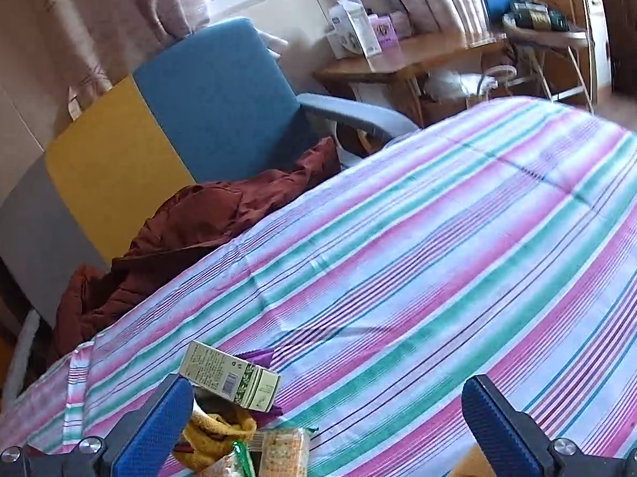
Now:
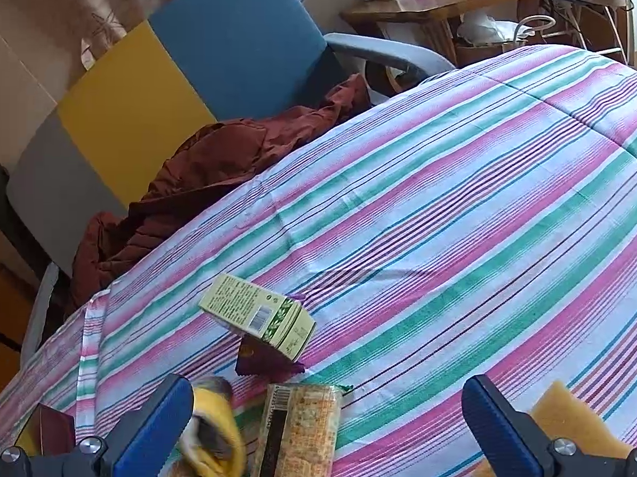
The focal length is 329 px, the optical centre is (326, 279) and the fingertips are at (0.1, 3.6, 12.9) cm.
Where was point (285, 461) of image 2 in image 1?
out of view
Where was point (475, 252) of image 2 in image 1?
[429, 308]
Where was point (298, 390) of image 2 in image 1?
[271, 434]
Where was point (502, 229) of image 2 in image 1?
[454, 285]
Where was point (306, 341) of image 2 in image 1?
[275, 395]
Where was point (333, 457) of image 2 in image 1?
out of view
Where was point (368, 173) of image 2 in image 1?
[334, 238]
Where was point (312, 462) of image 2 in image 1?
out of view
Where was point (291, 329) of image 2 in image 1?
[257, 389]
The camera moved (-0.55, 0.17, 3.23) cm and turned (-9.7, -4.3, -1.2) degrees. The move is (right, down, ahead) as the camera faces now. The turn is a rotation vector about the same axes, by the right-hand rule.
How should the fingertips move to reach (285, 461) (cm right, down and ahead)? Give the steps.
In image 1: out of view, so can't triangulate
Depth by eye ~ 17.4 cm
Right of the camera ~ -2.4 cm
Down from the camera ~ 10.9 cm
Offset = (right, down, depth) - fingertips = (-2.4, 10.9, 17.4) - (0.1, 3.6, 12.9) = (-2.5, 7.3, 4.5) cm
Between the fingers? no
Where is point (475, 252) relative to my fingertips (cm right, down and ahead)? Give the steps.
In image 1: (429, 308)
Lens distortion: too large to triangulate
Depth by eye ~ 22.1 cm
Right of the camera ~ 10.9 cm
Down from the camera ~ -2.0 cm
Offset = (right, down, depth) - fingertips = (10.9, -2.0, 22.1) - (0.1, 3.6, 12.9) = (10.8, -5.6, 9.2) cm
Between the fingers? no
